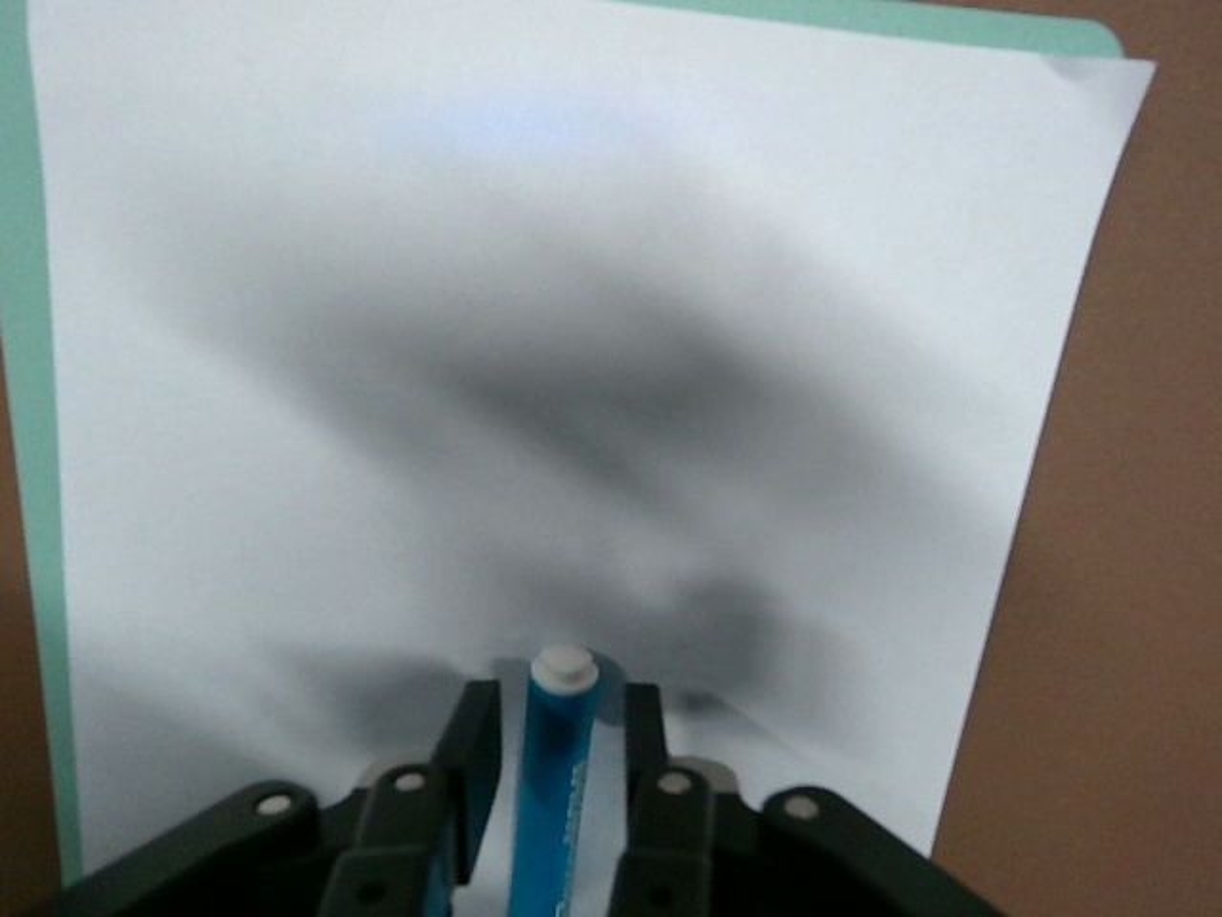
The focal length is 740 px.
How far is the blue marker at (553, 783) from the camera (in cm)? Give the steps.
Real size ≈ 1.4 cm
Endpoints: (521, 779), (583, 787)
Size in pixels = √((583 − 521)² + (787 − 779)²) = 63 px
Distance from the camera = focal length × real size / size in pixels = 740 × 1.4 / 63 = 16.4 cm
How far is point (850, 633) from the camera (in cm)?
16.9
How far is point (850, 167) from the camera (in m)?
0.14
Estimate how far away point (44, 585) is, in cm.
17.2
